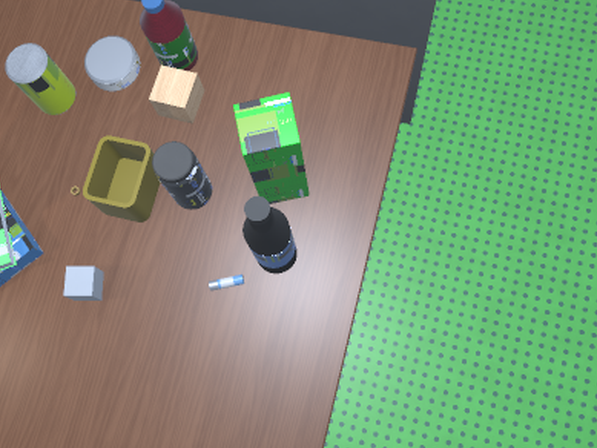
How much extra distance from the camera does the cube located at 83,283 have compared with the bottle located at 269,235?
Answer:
The gap is 0.132 m.
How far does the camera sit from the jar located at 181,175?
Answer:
The camera is 0.923 m from the jar located at 181,175.
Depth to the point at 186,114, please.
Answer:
Estimated at 1.059 m.
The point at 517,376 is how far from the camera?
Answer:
1.585 m or so.
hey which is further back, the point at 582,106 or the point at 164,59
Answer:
the point at 582,106
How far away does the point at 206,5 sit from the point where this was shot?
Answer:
Looks like 1.426 m.
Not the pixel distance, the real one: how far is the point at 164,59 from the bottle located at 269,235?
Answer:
Straight line: 0.379 m.
